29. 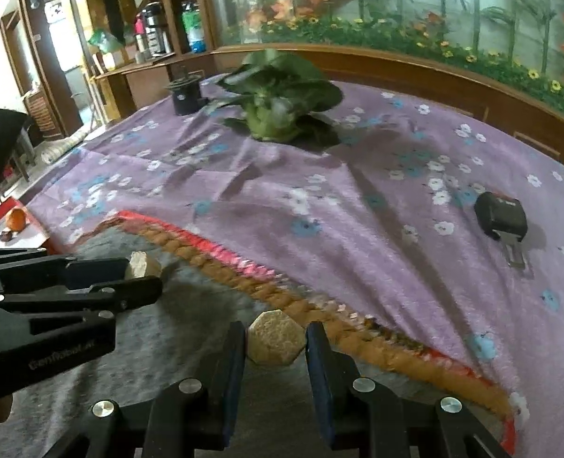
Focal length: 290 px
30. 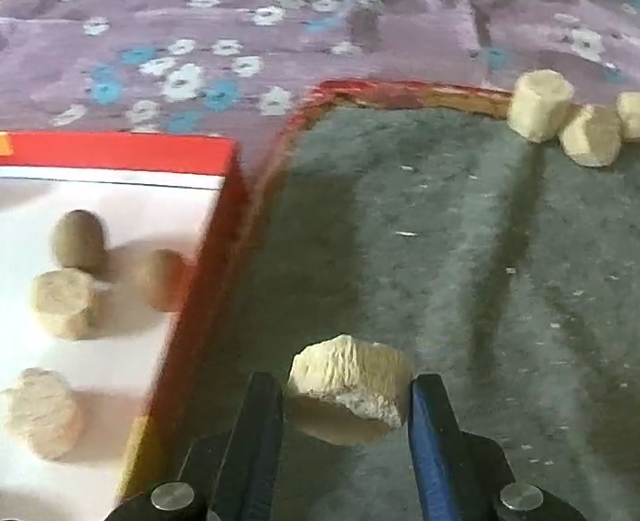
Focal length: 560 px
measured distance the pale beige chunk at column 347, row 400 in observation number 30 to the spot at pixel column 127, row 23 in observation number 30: 34.3 centimeters
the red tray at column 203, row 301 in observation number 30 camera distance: 19.4 centimeters
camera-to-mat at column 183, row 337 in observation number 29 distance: 17.0 centimeters
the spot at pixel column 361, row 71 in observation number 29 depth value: 101.1 centimeters
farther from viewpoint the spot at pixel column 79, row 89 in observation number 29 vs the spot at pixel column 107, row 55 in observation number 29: the spot at pixel column 79, row 89 in observation number 29
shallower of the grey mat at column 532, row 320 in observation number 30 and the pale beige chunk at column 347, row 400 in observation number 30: the pale beige chunk
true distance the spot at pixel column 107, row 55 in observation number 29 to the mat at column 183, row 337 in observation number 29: 211.4 centimeters
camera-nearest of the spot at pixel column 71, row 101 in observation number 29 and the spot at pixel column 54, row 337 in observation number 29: the spot at pixel column 54, row 337 in observation number 29
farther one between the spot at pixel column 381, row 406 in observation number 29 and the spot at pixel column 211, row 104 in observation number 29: the spot at pixel column 211, row 104 in observation number 29
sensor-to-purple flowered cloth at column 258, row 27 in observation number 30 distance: 34.4 centimeters
